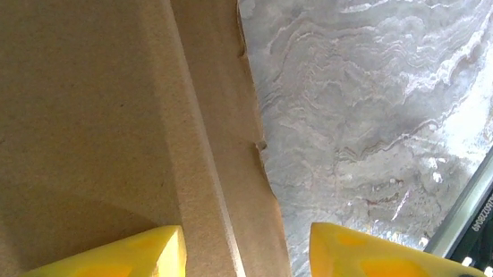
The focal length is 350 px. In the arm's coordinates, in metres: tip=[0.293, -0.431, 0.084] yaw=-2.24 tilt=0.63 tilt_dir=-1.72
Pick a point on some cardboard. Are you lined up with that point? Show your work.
Cardboard: pixel (104, 121)
Spot straight below the gripper: (225, 229)
Offset right in the picture ≈ -0.030 m
Offset up in the picture ≈ 0.033 m
Picture right, in the arm's axes = (cos(yaw), sin(yaw)) = (cos(-2.24), sin(-2.24)) = (-0.620, -0.784)
Picture up, in the arm's axes = (-sin(yaw), cos(yaw)) = (0.784, -0.620)
Move = offset right × picture right + offset up × picture up = -0.030 × (-0.620, -0.784) + 0.033 × (0.784, -0.620) = (0.044, 0.003) m
Goal = tip + move = (0.293, -0.431) + (0.044, 0.003) = (0.337, -0.428) m
Distance to move = √(0.044² + 0.003²) = 0.044 m
Lined up (within 0.02 m)? 0.044 ≥ 0.02, so no
